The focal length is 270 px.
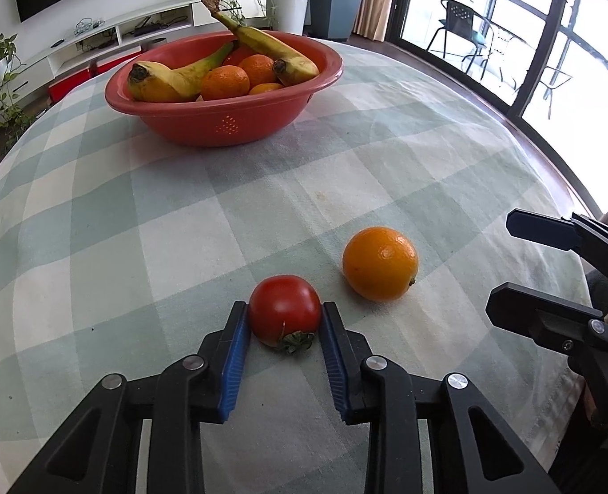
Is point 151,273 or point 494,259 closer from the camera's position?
point 151,273

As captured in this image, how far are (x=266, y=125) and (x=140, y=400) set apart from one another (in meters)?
0.163

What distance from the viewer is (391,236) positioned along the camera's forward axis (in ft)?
0.388

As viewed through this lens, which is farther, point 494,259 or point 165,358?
point 494,259

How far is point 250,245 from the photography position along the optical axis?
14.1 cm

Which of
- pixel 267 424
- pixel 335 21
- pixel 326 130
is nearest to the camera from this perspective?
pixel 267 424

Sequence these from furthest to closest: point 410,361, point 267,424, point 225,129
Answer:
point 225,129 > point 410,361 > point 267,424

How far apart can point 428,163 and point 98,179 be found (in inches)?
10.06

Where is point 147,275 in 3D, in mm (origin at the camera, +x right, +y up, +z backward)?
(-80, -15, -124)

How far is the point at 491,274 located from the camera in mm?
147

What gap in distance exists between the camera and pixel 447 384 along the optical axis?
65 millimetres

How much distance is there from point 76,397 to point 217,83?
0.207m

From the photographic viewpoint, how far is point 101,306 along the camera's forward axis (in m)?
0.110

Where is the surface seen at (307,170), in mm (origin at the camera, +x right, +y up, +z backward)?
(3, 50, -176)

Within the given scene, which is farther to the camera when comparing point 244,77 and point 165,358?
point 244,77

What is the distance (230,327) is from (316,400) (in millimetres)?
50

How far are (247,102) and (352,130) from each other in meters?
0.108

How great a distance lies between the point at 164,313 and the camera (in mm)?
115

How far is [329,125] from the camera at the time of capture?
0.208 m

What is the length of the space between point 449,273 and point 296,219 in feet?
0.314

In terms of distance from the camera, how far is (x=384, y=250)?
11.5 centimetres

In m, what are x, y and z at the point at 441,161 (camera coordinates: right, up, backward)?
(0.116, 0.070, -0.201)

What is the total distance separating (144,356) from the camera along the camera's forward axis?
0.103 metres
